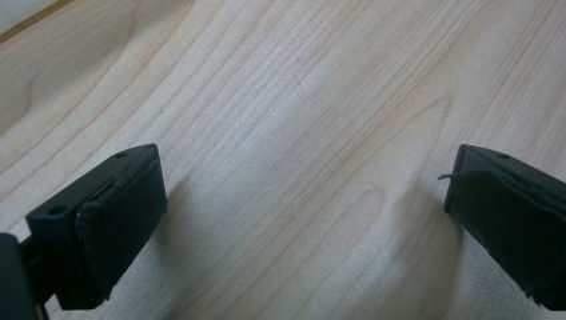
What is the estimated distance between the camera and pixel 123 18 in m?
0.129

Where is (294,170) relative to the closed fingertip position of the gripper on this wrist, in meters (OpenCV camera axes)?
(-0.006, 0.001, -0.010)

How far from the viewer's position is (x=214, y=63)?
119 millimetres

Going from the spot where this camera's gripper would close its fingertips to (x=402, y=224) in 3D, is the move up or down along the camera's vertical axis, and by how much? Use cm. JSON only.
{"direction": "down", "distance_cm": 1.9}

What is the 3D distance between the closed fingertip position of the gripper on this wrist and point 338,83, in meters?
0.035

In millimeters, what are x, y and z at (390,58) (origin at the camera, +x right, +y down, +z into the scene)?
(45, -43, 120)

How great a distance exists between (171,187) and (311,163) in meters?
0.049

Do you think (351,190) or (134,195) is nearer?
(134,195)

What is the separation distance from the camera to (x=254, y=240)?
92mm

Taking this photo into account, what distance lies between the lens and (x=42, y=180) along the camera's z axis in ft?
0.326

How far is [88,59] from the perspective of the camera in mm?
120

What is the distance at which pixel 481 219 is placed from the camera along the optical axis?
74 millimetres

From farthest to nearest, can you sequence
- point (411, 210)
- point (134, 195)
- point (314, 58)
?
1. point (314, 58)
2. point (411, 210)
3. point (134, 195)

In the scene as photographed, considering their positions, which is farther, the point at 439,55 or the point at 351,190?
the point at 439,55

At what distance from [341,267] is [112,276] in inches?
2.42

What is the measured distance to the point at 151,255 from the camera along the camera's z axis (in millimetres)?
90

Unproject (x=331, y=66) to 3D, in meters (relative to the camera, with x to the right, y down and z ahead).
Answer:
(0.020, -0.039, 0.118)

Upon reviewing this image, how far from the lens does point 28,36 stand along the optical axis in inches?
4.90

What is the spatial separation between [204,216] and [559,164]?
0.409 feet

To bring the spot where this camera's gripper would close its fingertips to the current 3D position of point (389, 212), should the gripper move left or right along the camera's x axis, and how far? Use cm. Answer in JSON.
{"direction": "right", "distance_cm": 2.5}

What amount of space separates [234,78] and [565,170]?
0.125 meters

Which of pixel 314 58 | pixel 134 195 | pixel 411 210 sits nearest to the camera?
pixel 134 195

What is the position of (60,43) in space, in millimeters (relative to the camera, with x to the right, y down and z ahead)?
(-95, -50, 123)

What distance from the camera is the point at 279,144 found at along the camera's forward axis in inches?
4.13

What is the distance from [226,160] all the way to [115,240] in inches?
1.81

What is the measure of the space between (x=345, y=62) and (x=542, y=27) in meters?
0.091

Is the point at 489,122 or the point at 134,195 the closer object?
the point at 134,195
